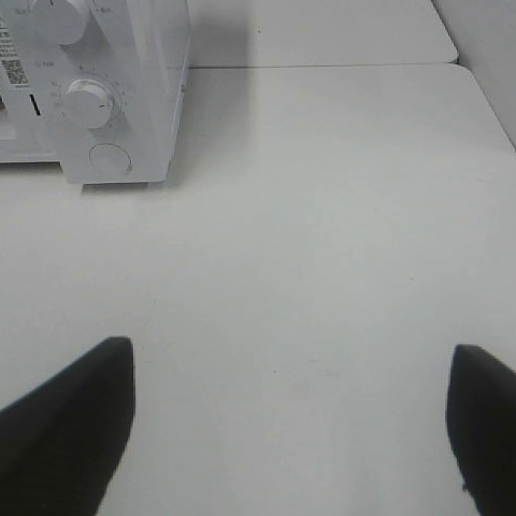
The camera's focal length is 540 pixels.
Would you say the white box microwave near 124,98 is left or right of the gripper?
Answer: Left
How far should I advance the hand so its fingertips are level with the white box microwave near 124,98?
Answer: Roughly 13.9 inches
